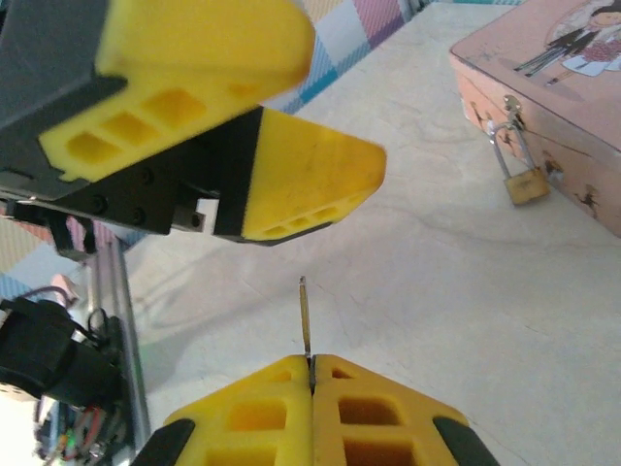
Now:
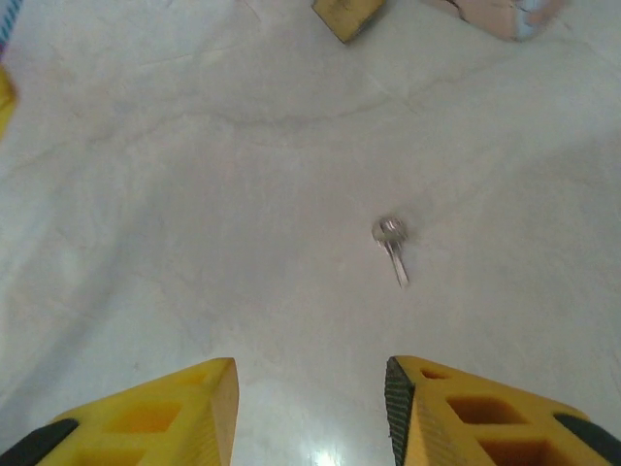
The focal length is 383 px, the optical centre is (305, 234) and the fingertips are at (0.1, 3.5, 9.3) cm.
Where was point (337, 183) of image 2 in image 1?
[485, 277]
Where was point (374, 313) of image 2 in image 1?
[486, 358]
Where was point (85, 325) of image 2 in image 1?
[264, 304]
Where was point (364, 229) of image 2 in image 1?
[496, 307]
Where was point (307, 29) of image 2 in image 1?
[493, 190]
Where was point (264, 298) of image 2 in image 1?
[410, 327]
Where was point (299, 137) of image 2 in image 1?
[467, 245]
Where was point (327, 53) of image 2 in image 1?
[501, 207]
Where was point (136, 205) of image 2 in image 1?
[334, 246]
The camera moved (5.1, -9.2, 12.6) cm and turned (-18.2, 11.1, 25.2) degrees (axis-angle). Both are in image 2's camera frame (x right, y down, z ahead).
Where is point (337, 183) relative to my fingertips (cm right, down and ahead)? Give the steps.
In image 1: (485, 277)
Lens distortion: small
With the camera's turn undone = (485, 277) rotated by (18.2, -11.1, -25.2) degrees = (383, 95)
Disparity in y = 95 - 183 = -88 px
Pixels from centre = 95 - 234 = -139 px
Depth = (focal length * move down - pixels from centre * move ahead) / disparity = (383 * (-9.2) - (-139) * 12.6) / (-88) = (-3523.6 - (-1751.4)) / (-88) = -1772.2 / (-88) = 20.1 cm
Right of the camera = (x - centre x) * depth / focal length = (337 - 305) * 20.1 / 383 = 1.7 cm
Down from the camera = (y - centre y) * depth / focal length = (183 - 234) * 20.1 / 383 = -2.7 cm
Offset = (right, down, depth) - fingertips = (1.7, -2.7, 20.1) - (0.1, 3.5, 9.3) = (1.6, -6.2, 10.8) cm
If I closed now, would that point be between the fingertips? no
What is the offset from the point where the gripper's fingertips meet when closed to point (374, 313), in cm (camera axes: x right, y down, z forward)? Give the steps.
In image 1: (486, 358)
Lens distortion: small
With the camera's turn undone = (486, 358) rotated by (18.2, -11.1, -25.2) degrees = (407, 167)
Disparity in y = 167 - 313 = -146 px
Pixels from centre = 167 - 234 = -67 px
Depth = (focal length * move down - pixels from centre * move ahead) / disparity = (383 * (-9.2) - (-67) * 12.6) / (-146) = (-3523.6 - (-844.2)) / (-146) = -2679.4 / (-146) = 18.4 cm
Right of the camera = (x - centre x) * depth / focal length = (374 - 305) * 18.4 / 383 = 3.3 cm
Down from the camera = (y - centre y) * depth / focal length = (313 - 234) * 18.4 / 383 = 3.8 cm
Offset = (right, down, depth) - fingertips = (3.3, 3.8, 18.4) - (0.1, 3.5, 9.3) = (3.2, 0.3, 9.1) cm
If I closed now, would that point be between the fingertips? no
